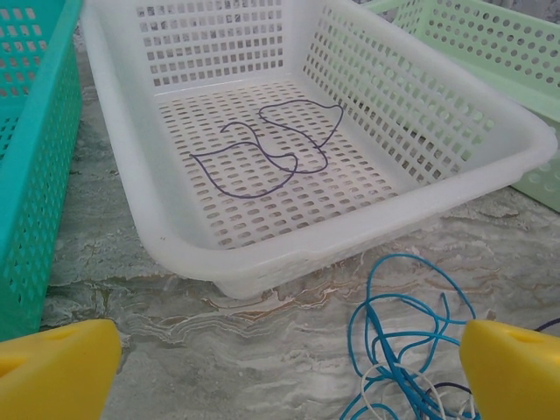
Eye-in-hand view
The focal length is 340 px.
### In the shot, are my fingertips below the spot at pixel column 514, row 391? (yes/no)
No.

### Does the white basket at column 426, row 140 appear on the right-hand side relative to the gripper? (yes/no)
Yes

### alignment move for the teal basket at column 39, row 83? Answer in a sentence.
Pointing the fingers straight at the teal basket at column 39, row 83 calls for a shift of 5.9 in left and 2.1 in up.

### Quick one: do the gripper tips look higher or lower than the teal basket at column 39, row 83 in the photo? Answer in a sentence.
The gripper tips are lower in the photo.

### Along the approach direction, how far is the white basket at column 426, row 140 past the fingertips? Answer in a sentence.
The forward distance from the fingertips along the tool axis to the white basket at column 426, row 140 is 8.9 in.

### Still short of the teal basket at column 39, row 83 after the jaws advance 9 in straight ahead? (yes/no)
No

